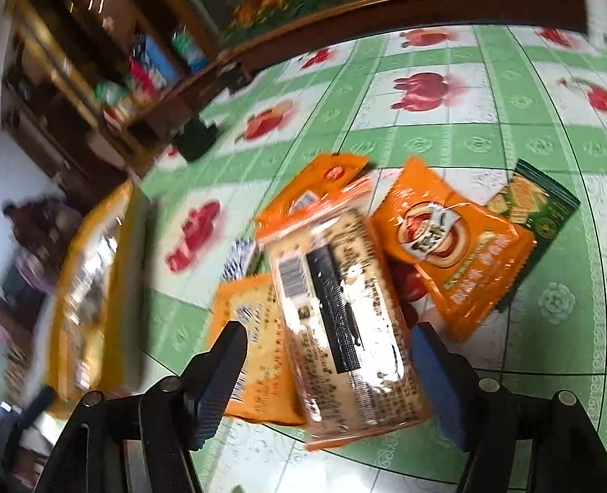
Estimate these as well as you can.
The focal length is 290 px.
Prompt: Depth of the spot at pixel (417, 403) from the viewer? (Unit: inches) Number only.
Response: 4.0

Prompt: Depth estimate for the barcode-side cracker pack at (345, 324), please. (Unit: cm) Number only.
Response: 12.4

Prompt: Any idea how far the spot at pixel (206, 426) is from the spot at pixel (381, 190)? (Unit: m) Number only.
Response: 0.183

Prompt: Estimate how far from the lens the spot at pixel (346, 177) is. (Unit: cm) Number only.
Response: 20.7

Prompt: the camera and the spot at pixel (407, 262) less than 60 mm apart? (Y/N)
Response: N

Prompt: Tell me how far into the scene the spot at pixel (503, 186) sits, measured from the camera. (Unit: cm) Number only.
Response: 15.8

